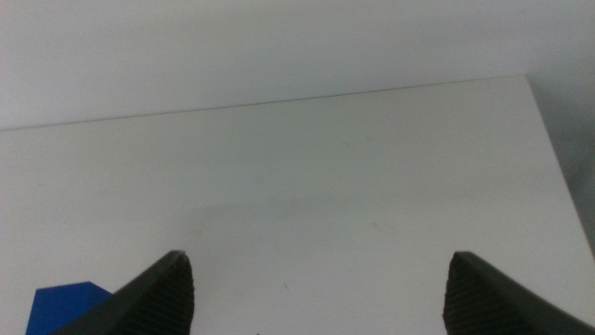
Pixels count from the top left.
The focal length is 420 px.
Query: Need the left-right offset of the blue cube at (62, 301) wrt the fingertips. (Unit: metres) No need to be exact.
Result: left: 0.21 metres
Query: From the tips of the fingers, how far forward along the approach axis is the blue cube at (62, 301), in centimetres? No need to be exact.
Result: approx. 20 centimetres
